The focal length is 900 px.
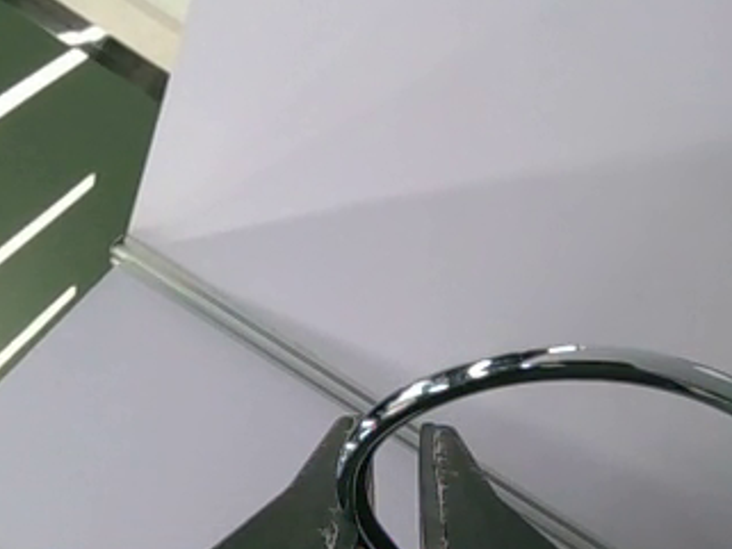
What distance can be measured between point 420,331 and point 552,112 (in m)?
0.349

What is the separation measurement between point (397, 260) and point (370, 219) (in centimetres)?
5.8

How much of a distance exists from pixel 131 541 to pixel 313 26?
0.597m

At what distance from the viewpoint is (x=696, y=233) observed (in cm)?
84.0

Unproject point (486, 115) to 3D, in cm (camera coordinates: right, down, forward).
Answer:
(11.7, -15.2, 86.4)

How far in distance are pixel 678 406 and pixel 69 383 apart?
2.361 feet

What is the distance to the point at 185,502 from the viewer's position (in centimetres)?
105.5

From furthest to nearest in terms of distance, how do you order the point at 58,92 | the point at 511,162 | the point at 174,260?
the point at 58,92, the point at 174,260, the point at 511,162

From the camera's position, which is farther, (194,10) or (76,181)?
(76,181)

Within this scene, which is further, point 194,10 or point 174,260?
point 174,260

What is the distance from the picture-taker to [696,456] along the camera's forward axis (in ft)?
3.323

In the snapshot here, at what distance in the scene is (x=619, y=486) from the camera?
43.31 inches

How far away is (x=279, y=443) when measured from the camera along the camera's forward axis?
3.736 ft

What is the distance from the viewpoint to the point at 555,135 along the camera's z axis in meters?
0.845

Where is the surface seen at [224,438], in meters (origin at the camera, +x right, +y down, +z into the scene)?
(-0.176, 0.206, 1.118)

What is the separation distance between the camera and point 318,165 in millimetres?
993

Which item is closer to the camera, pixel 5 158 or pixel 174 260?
pixel 174 260

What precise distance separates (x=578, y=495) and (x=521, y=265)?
0.369m

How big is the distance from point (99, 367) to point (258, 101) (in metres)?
0.396

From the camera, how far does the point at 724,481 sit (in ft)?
3.337

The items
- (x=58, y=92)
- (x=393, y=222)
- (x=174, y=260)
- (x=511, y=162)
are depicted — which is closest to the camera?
(x=511, y=162)

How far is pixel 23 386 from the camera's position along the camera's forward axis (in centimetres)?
107.3

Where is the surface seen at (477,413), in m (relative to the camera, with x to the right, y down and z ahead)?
(0.144, 0.178, 1.129)
